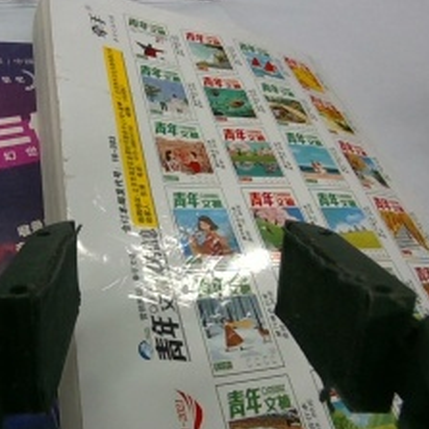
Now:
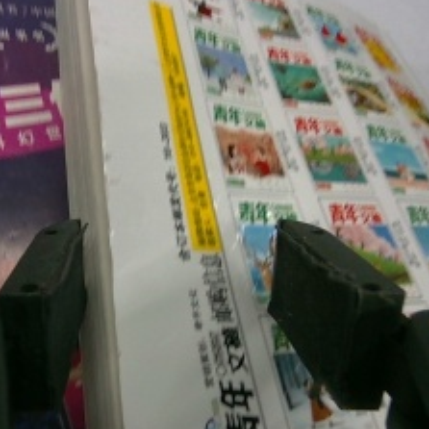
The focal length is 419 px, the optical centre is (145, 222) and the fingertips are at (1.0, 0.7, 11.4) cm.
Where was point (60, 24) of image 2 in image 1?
[37, 69]
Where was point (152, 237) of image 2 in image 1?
[100, 215]
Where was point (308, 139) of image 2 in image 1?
[235, 145]
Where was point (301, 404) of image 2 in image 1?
[217, 334]
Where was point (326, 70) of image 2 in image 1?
[253, 92]
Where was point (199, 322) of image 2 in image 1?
[136, 275]
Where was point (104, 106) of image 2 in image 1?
[64, 124]
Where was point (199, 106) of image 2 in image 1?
[142, 123]
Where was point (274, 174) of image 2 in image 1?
[204, 171]
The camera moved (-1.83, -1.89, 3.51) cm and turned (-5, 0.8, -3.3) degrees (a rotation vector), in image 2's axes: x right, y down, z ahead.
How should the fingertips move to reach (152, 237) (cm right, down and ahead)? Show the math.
Same point in image 1: (100, 215)
Lens distortion: small
With the camera's turn undone = (100, 215) rotated by (5, -0.8, 3.3) degrees = (95, 175)
Shift in y = 175 - 237 = -62 px
Pixels from centre = 175 - 222 = -47 px
Depth = (focal length × move down - pixels from centre × move ahead) / shift = (419 × (-1.89) - (-47) × 3.51) / (-62) = (-791.91 - (-164.97)) / (-62) = -626.94 / (-62) = 10.1 cm
Right of the camera = (x - centre x) × depth / focal length = (152 - 145) × 10.1 / 419 = 0.2 cm
Down from the camera = (y - centre y) × depth / focal length = (237 - 222) × 10.1 / 419 = 0.4 cm
Offset = (right, down, depth) - fingertips = (0.2, 0.4, 10.1) - (1.0, 0.7, 11.4) = (-0.8, -0.3, -1.3) cm
Between the fingers? yes
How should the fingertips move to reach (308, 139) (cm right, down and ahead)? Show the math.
Same point in image 1: (235, 145)
Lens distortion: small
With the camera's turn undone = (235, 145) rotated by (5, -0.8, 3.3) degrees = (236, 112)
Shift in x = 236 - 308 = -72 px
Pixels from centre = 236 - 145 = 91 px
Depth = (focal length × move right - pixels from centre × move ahead) / shift = (419 × (-1.83) - 91 × 3.51) / (-72) = (-766.77 - 319.41) / (-72) = -1086.18 / (-72) = 15.1 cm
Right of the camera = (x - centre x) × depth / focal length = (308 - 145) × 15.1 / 419 = 5.9 cm
Down from the camera = (y - centre y) × depth / focal length = (139 - 222) × 15.1 / 419 = -3.0 cm
Offset = (right, down, depth) - fingertips = (5.9, -3.0, 15.1) - (1.0, 0.7, 11.4) = (4.9, -3.7, 3.7) cm
Between the fingers? no
